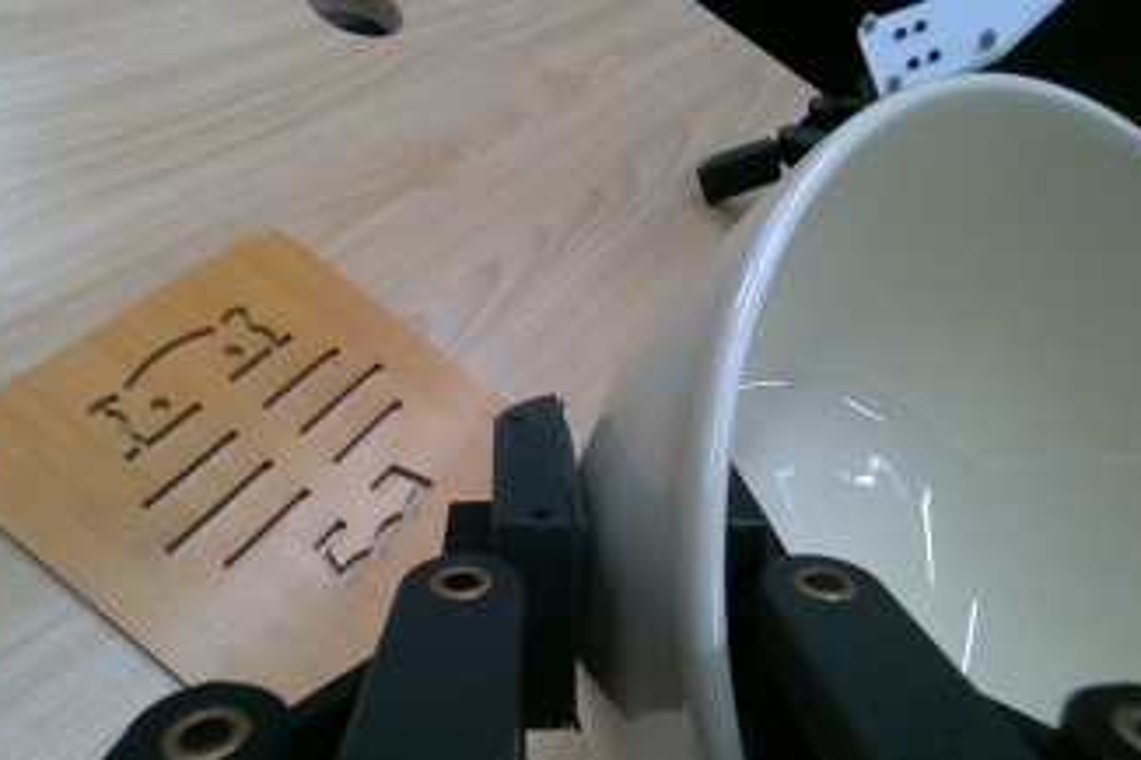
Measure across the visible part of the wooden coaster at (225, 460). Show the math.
Real span ≈ 13.8 cm
Opposite edges: (98, 609), (361, 295)
Apparent span = √((361 − 98)² + (609 − 295)²) = 410 px
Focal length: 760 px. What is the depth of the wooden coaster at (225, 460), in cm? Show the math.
Depth = focal length × real span / apparent span = 760 × 13.8 / 410 = 25.6 cm
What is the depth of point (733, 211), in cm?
40.6
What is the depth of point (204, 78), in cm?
33.0
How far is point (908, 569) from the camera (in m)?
0.177
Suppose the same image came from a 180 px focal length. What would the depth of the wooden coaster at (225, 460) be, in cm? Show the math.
Depth = focal length × real span / apparent span = 180 × 13.8 / 410 = 6.1 cm
